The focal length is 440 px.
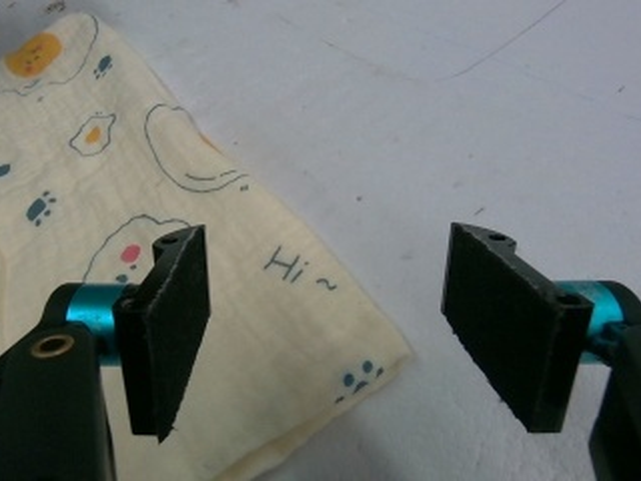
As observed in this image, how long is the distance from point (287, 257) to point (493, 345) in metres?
0.090

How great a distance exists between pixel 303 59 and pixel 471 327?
0.185 meters

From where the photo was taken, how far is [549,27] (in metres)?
0.219

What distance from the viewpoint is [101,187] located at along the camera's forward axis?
7.75 inches

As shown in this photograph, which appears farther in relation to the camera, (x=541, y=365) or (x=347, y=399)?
(x=347, y=399)

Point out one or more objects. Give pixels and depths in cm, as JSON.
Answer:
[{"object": "cloth", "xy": [119, 201], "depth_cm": 19.0}]

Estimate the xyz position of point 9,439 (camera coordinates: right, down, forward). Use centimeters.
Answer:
(-3.5, 2.2, 4.5)

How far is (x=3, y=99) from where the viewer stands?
0.842ft

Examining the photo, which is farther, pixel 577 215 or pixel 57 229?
pixel 57 229

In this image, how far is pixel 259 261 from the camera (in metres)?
0.162

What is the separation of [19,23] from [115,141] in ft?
0.664

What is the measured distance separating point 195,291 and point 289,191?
0.311 ft

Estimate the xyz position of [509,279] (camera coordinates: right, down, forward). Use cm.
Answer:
(3.3, 0.7, 8.0)

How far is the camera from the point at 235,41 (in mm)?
253

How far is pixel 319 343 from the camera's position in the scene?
141 millimetres

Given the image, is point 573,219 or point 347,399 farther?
point 573,219

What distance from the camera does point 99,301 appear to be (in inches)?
2.90

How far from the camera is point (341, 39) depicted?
23.8cm
